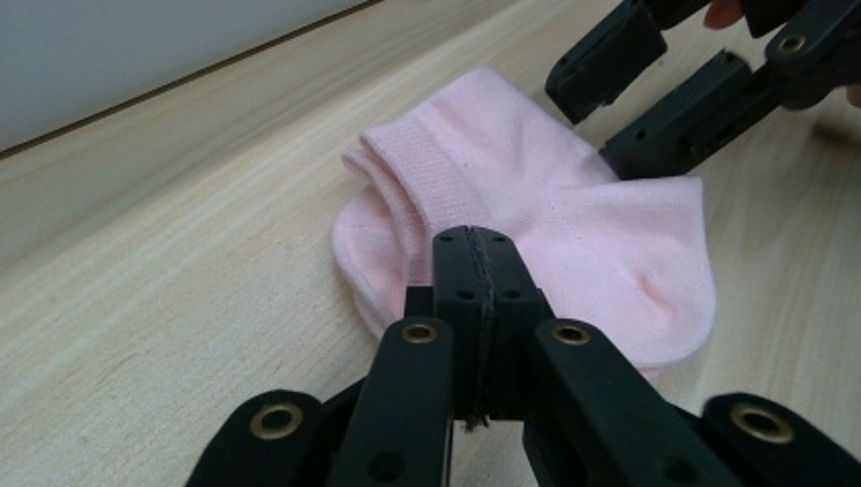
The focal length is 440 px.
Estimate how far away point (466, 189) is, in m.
0.104
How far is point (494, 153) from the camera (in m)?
0.115
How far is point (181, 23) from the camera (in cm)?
14.3
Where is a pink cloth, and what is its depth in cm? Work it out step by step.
Pixel: (476, 163)
Edge pixels: (361, 191), (703, 240)
Apparent size = sqrt((703 - 361)^2 + (240 - 191)^2) = 345 px
True size: about 9.3 cm
Distance = focal length * true size / apparent size = 440 * 9.3 / 345 = 11.9 cm
